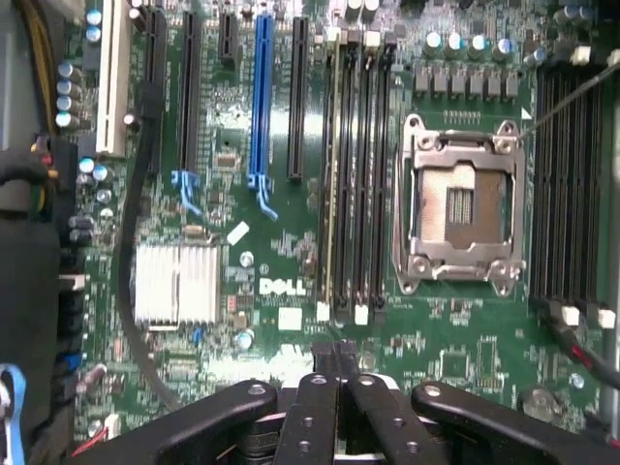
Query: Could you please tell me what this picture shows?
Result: It shows a computer motherboard seen from above, with a black robotic gripper reaching in from the bottom edge.
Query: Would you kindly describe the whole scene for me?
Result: A green Dell circuit board fills most of the view, with a metal-framed processor socket at the upper right and banks of long memory slots on either side of it. Expansion slots and a finned silver heatsink are on the left, along with a black cable and dark parts at the edge. A black gripper extends into view from the bottom.
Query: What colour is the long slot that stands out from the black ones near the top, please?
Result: It is blue.
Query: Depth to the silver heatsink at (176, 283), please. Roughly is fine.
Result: Looking through the camera, the silver heatsink at (176, 283) is about 0.21 m away.
